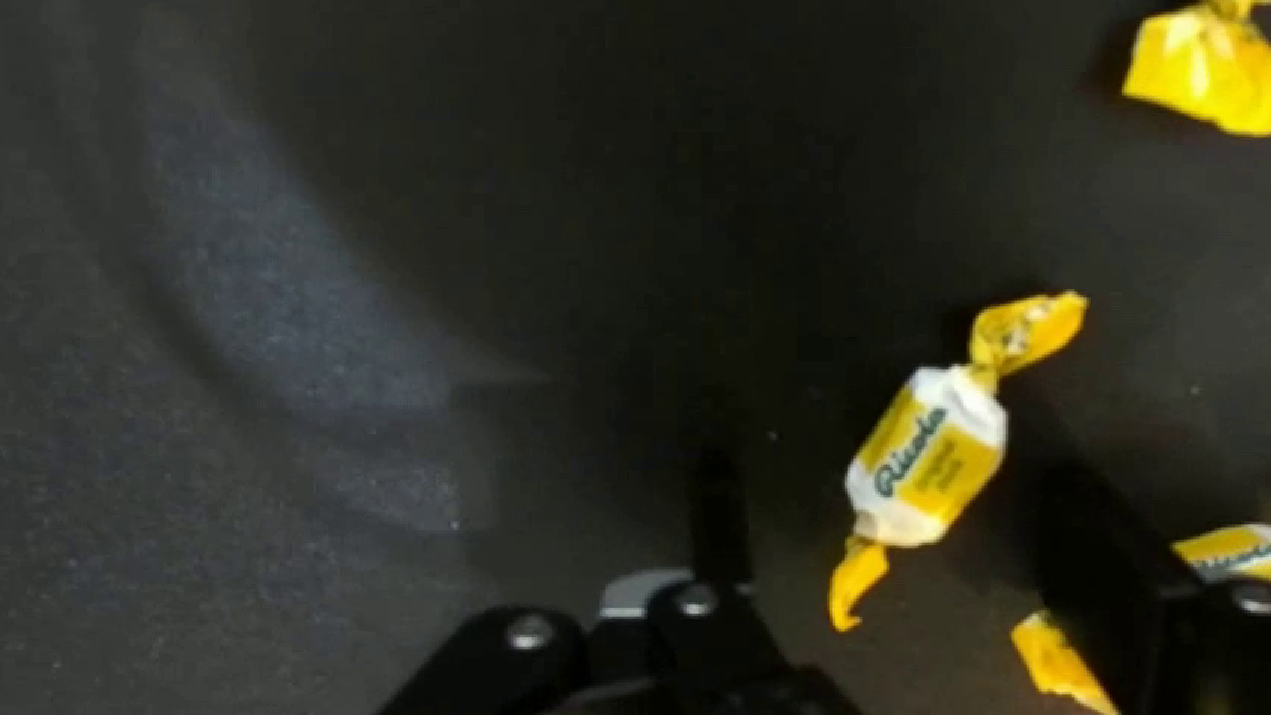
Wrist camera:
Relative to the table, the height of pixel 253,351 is 0.000 meters.
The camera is 0.156 meters above the table.
